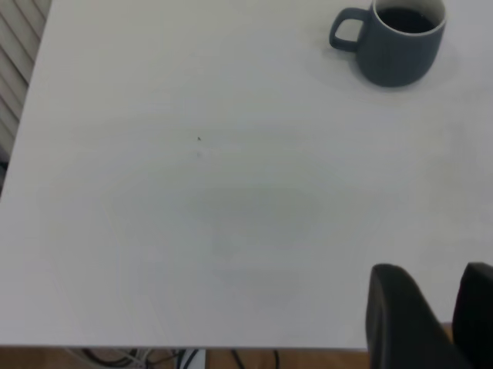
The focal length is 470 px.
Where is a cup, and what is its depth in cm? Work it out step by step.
Pixel: (397, 50)
Edges: (330, 43), (440, 43)
Apparent size = 440 − 330 = 110 px
Actual size ≈ 13.3 cm
Distance from the camera = focal length × actual size ÷ apparent size = 470 × 13.3 ÷ 110 = 56.8 cm
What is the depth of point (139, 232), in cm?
50.7
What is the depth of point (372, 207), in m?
0.514
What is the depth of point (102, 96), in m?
0.591
